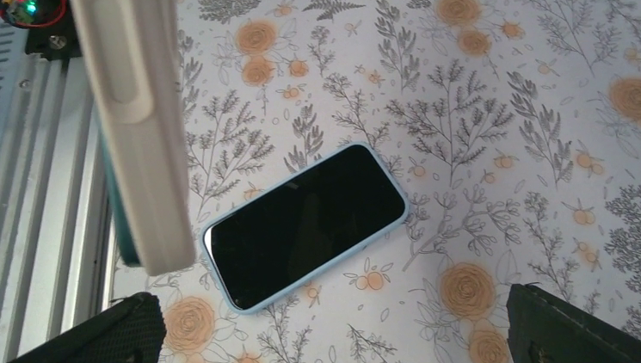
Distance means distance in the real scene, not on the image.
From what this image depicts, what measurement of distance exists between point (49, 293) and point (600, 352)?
1.134ft

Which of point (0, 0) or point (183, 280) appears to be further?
point (0, 0)

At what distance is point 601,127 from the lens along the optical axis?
292 mm

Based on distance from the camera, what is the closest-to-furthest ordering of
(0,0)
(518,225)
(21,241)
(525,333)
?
(525,333) → (518,225) → (21,241) → (0,0)

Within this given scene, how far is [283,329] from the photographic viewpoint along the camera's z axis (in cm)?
26.3

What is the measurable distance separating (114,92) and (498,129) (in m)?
0.295

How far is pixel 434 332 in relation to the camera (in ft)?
0.829

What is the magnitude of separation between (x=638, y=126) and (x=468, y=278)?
0.192 meters

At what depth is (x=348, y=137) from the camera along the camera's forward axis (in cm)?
31.1

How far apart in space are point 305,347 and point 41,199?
25.5 cm

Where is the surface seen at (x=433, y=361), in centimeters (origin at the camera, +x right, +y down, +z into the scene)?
(7.6, 12.2, 24.7)

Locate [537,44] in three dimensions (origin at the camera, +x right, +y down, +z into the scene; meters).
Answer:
(0.196, -0.124, 0.325)

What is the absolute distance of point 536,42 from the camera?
0.325 meters

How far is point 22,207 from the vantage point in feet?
1.031

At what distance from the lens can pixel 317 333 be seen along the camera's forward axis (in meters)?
0.260

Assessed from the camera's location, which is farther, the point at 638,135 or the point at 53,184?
the point at 53,184

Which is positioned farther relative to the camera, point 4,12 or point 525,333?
point 4,12

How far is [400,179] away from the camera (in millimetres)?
294

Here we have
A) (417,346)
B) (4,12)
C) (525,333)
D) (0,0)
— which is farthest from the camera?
(0,0)

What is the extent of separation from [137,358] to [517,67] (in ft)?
1.139

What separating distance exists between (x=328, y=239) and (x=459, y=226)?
0.326ft

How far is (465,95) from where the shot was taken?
313 mm

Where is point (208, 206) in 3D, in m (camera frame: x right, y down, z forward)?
(-0.090, 0.020, 0.302)
